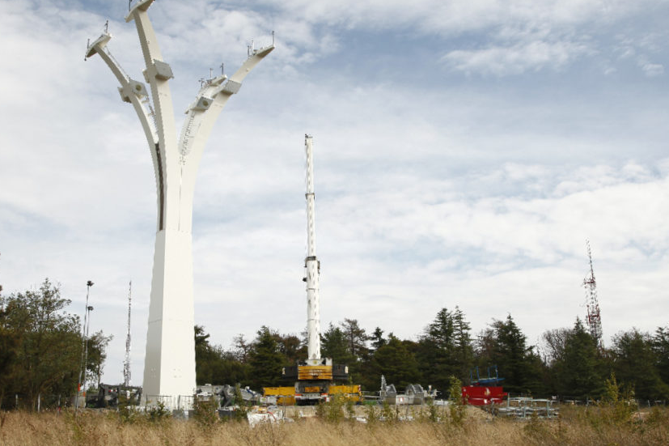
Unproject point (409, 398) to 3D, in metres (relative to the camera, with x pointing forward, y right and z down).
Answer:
(32.79, 4.49, 10.50)

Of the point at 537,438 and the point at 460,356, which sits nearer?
the point at 537,438

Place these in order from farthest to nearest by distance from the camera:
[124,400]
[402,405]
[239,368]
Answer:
[239,368], [402,405], [124,400]

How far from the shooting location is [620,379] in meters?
43.8

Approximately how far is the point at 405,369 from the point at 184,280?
35.4m

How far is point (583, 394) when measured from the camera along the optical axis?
43.6 metres

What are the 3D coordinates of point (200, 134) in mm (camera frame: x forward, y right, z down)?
(29737, -7315, -4794)

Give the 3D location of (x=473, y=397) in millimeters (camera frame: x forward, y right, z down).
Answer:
(26280, 6645, 8360)

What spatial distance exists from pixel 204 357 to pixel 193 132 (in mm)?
44958

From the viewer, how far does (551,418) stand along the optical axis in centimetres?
1588

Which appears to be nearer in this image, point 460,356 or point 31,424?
point 31,424

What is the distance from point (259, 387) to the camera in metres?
59.5

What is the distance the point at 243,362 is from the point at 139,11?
52413mm

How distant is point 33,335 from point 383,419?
2312cm

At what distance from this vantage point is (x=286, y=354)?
71.9 metres

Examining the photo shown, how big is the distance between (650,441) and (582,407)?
10.4m

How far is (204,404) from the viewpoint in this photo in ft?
45.4

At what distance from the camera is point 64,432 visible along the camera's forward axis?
12000 mm

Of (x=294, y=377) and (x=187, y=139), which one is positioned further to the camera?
(x=294, y=377)

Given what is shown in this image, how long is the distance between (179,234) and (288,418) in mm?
13923

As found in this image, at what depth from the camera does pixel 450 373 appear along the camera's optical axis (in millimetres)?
53415

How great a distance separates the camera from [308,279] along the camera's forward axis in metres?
42.3

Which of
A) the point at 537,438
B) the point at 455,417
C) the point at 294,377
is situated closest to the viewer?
the point at 537,438
